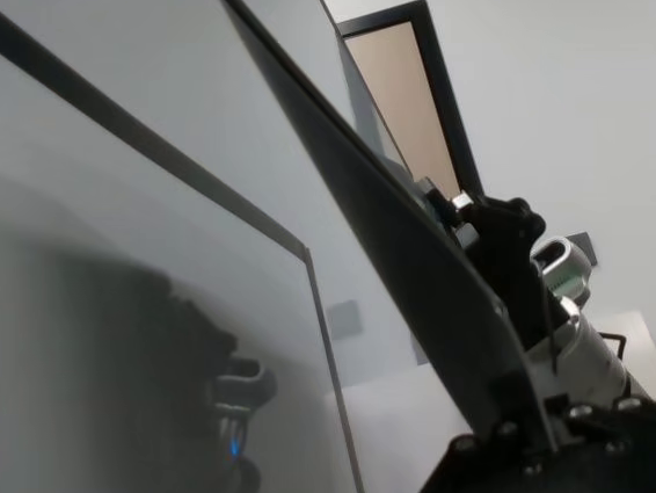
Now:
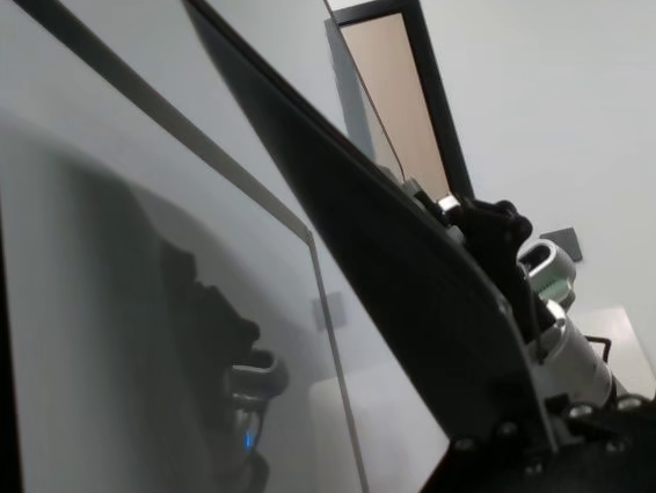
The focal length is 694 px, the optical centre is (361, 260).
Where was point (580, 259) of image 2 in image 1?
[594, 264]
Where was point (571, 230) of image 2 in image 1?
[585, 235]
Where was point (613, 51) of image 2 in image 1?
[623, 55]
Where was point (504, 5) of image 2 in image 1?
[512, 12]
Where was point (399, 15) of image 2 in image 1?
[408, 24]
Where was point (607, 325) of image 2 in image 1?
[624, 328]
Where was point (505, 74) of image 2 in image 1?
[515, 81]
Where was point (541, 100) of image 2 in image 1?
[552, 105]
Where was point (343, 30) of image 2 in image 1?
[348, 42]
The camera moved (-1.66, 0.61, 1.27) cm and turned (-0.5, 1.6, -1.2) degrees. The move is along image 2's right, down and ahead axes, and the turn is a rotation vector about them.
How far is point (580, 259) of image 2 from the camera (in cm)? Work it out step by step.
In image 1: (594, 264)
Lens distortion: small
With the camera's turn undone = (594, 264) rotated by (0.5, -1.6, 1.2) degrees = (573, 263)
Disparity in x = 573 - 580 = -7 px, too small to triangulate
Depth by eye ≈ 169.3 cm
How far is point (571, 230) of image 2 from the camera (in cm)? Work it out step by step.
In image 1: (585, 235)
Lens distortion: small
With the camera's turn undone = (585, 235) rotated by (0.5, -1.6, 1.2) degrees = (564, 234)
Disparity in x = 564 - 571 = -7 px, too small to triangulate
Depth by eye ≈ 171.3 cm
